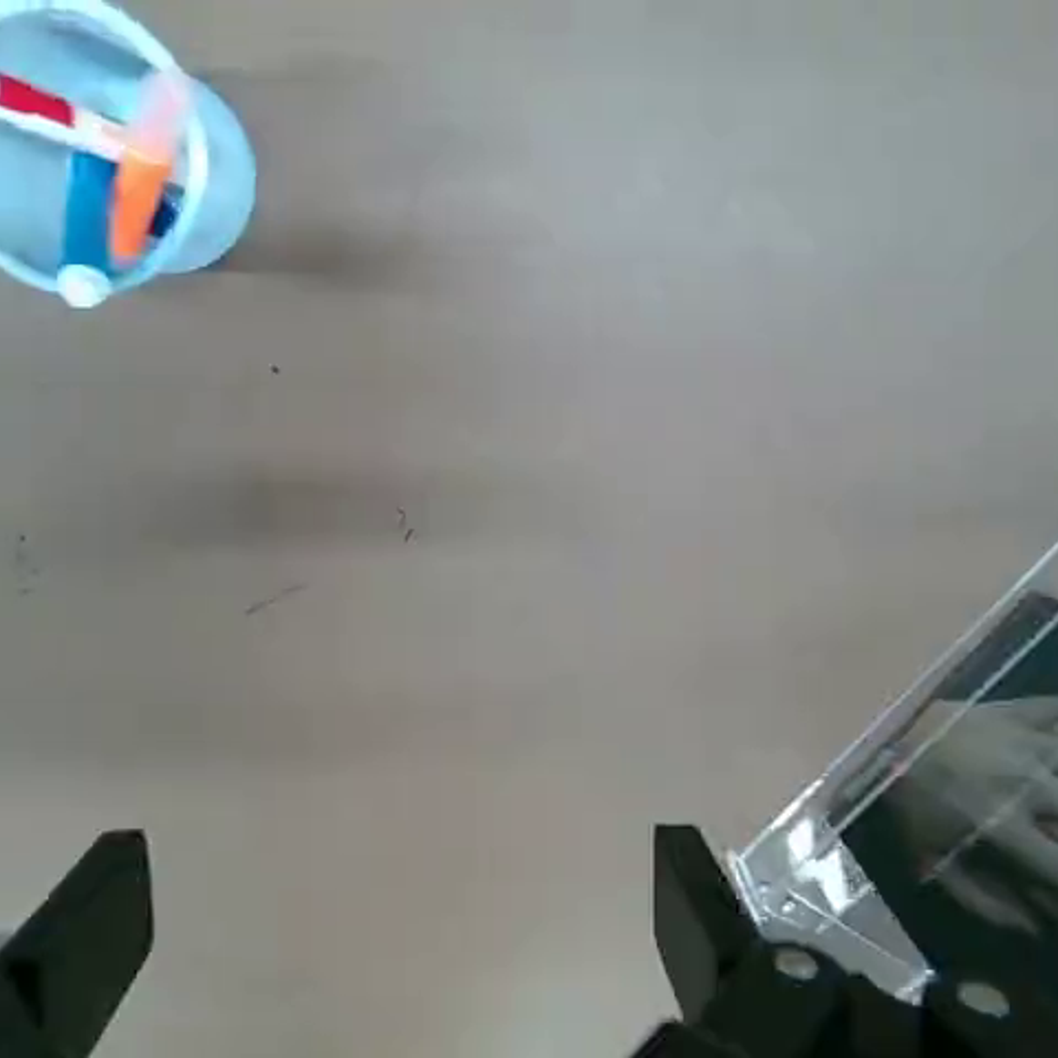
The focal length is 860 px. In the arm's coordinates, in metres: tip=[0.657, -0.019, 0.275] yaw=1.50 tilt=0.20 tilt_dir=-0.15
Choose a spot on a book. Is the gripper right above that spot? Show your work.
Book: pixel (1045, 774)
Going straight down, the gripper lands at: (449, 475)
Offset right in the picture: about 0.266 m
Offset up in the picture: about -0.122 m
Picture right, in the arm's axes = (cos(yaw), sin(yaw)) = (cos(1.50), sin(1.50)) = (0.071, 0.997)
Picture up, in the arm's axes = (-sin(yaw), cos(yaw)) = (-0.997, 0.071)
Move = offset right * picture right + offset up * picture up = 0.266 * (0.071, 0.997) + (-0.122) * (-0.997, 0.071) = (0.141, 0.257) m
New position = tip + move = (0.657, -0.019) + (0.141, 0.257) = (0.798, 0.238) m
Distance to move = sqrt(0.141^2 + 0.257^2) = 0.293 m
Lined up (within 0.02 m)? 0.293 >= 0.02, so no
